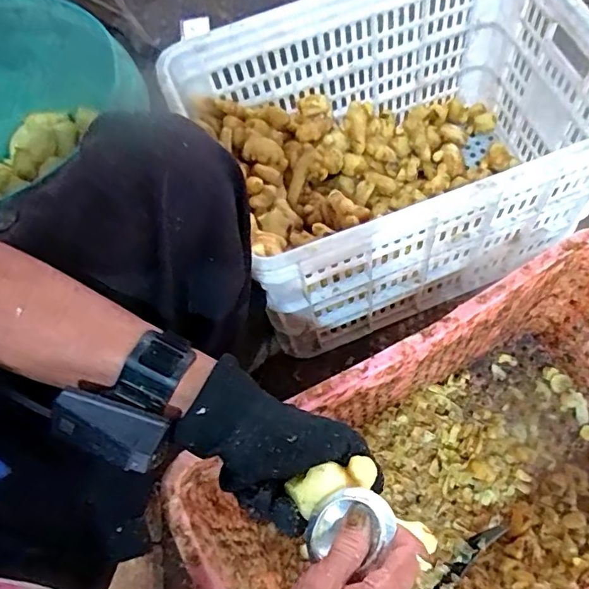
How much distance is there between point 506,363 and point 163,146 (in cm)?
55.4

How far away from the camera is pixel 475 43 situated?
0.825 meters

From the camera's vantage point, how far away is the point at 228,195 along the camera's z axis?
433mm

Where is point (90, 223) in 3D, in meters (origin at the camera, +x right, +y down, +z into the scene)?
(-0.147, -0.049, 0.407)

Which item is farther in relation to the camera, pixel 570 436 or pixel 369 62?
pixel 369 62

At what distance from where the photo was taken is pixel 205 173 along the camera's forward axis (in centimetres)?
42.0

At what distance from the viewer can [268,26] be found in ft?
2.331

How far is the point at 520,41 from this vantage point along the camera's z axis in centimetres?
75.5

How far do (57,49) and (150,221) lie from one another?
1.382ft

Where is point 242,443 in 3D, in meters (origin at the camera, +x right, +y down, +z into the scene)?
(-0.034, 0.105, 0.348)

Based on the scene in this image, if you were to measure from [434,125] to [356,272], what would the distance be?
412 mm

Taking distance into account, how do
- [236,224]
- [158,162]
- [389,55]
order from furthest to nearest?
[389,55] → [236,224] → [158,162]

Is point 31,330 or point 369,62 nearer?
point 31,330

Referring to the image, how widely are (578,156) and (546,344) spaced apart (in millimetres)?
281

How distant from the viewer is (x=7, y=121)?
0.755 meters

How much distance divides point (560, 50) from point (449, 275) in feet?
1.084

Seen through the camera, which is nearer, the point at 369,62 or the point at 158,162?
the point at 158,162

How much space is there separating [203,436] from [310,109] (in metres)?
0.597

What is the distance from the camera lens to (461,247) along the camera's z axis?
2.178ft

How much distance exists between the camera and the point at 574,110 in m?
0.695

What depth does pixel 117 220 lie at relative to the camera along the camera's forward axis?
1.335 ft

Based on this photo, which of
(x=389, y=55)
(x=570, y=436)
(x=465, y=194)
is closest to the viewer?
(x=465, y=194)

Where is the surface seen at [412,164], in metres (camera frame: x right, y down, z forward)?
(0.200, -0.210, 0.842)
